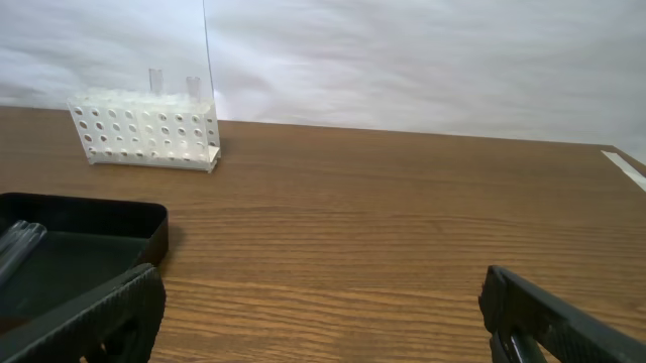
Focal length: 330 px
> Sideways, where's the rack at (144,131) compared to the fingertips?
Left by 26.0cm
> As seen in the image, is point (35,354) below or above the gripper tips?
Below
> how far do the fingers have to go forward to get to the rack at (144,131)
~32.1cm
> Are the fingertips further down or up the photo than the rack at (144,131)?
Down
